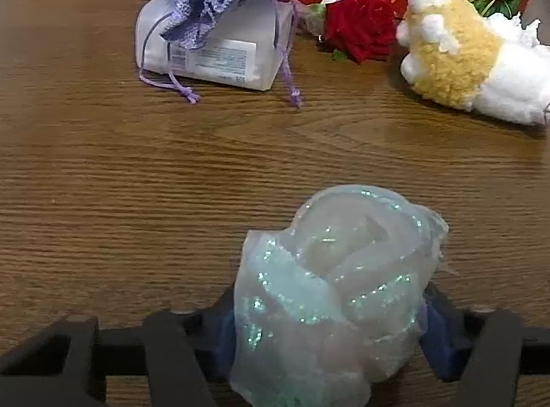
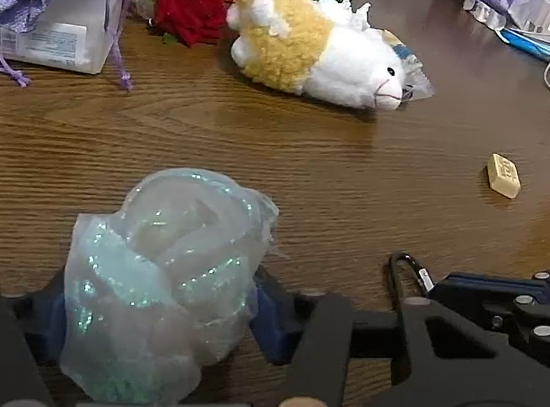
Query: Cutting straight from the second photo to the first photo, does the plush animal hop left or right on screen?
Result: right
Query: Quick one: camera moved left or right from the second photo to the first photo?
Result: left
